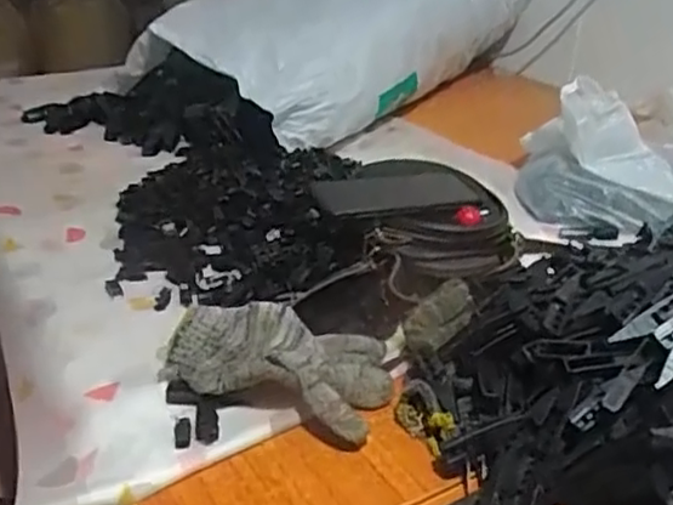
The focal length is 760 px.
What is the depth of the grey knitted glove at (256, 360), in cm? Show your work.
Opposite edges: (175, 327), (389, 398)
Actual size ~ 18.3 cm
Size in pixels = sqrt((389 - 175)**2 + (398 - 327)**2) = 225 px
Distance = focal length * actual size / size in pixels = 760 * 18.3 / 225 = 61.8 cm
